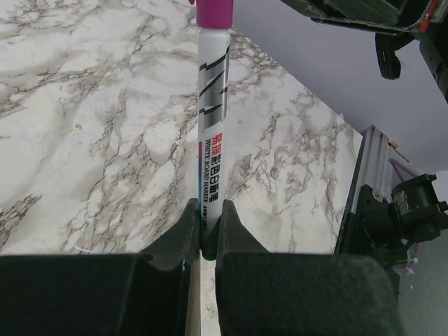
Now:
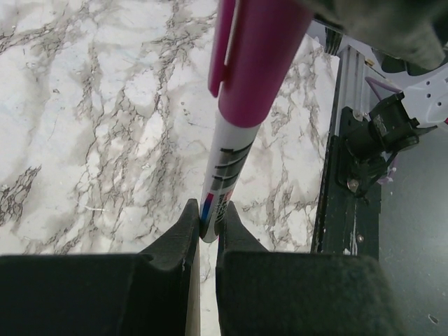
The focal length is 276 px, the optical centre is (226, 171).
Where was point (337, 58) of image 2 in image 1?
[360, 136]
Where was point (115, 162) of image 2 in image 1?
[117, 204]
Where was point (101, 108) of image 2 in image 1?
[117, 149]
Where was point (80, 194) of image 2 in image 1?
[72, 231]
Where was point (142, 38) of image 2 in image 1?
[172, 91]
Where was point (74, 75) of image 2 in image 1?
[100, 115]
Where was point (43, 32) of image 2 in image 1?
[82, 74]
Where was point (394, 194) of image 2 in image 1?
[414, 289]
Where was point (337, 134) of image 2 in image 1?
[353, 212]
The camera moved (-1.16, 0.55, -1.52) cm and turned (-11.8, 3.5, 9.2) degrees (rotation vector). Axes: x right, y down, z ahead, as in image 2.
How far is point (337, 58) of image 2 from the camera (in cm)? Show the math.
Match in image 1: (360, 136)
Lens distortion: small
Corrected for the turn = (360, 136) rotated by (11.8, -3.5, -9.2) degrees = (335, 57)
Disparity in x = 335 - 337 = -2 px, too small to triangulate
Depth by eye ≈ 67.1 cm
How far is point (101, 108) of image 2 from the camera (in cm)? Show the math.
Match in image 1: (117, 149)
Lens distortion: small
Corrected for the turn = (117, 149) rotated by (11.8, -3.5, -9.2) degrees = (86, 109)
Disparity in x = 86 - 101 = -15 px
Pixels from centre = 86 - 226 = -140 px
Depth = (focal length * move right - pixels from centre * move ahead) / disparity = (276 * (-1.16) - (-140) * (-1.52)) / (-15) = (-320.16 - 212.8) / (-15) = -532.96 / (-15) = 35.5 cm
